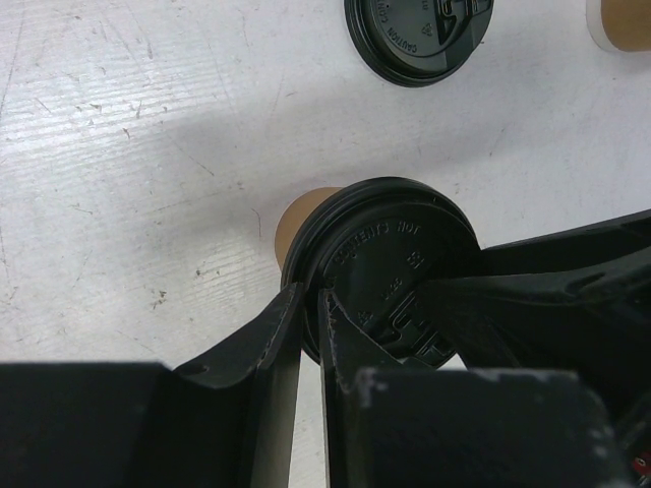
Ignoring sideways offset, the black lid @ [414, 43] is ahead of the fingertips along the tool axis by 6.0 inches.
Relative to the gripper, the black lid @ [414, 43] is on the right.
